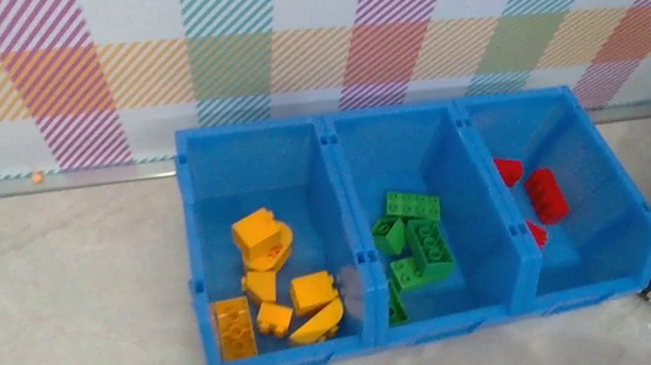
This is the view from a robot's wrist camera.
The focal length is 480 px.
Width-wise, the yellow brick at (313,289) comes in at 4.4 centimeters.
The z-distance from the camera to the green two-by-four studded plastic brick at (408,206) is 56.1 centimeters.
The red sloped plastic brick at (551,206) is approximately 3.5 centimeters in width.
